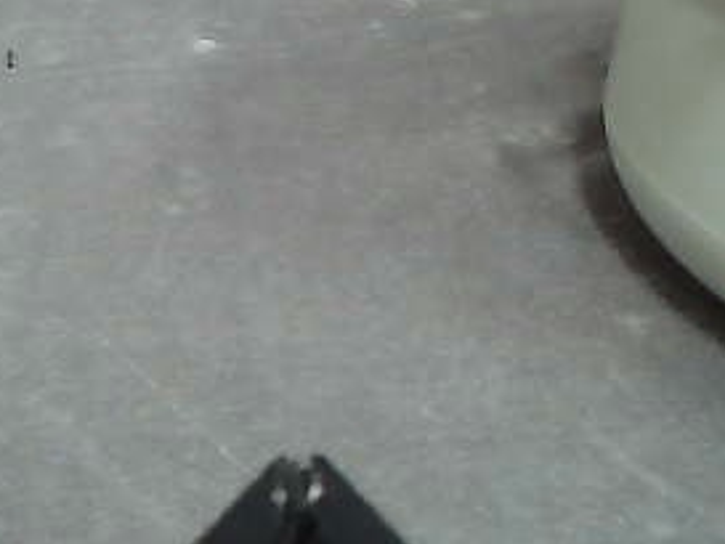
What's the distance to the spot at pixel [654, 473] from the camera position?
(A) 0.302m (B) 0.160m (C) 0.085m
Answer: (A) 0.302m
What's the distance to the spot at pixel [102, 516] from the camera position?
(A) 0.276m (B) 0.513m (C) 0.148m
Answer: (A) 0.276m
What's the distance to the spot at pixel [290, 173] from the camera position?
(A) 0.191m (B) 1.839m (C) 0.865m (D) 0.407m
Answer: (D) 0.407m
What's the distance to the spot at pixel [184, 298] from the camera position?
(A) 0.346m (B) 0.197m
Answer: (A) 0.346m
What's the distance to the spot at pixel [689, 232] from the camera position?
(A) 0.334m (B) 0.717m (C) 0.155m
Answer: (A) 0.334m
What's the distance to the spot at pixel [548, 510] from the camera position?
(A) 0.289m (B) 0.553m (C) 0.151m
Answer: (A) 0.289m
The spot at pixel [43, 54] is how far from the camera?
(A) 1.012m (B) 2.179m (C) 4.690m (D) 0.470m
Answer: (D) 0.470m
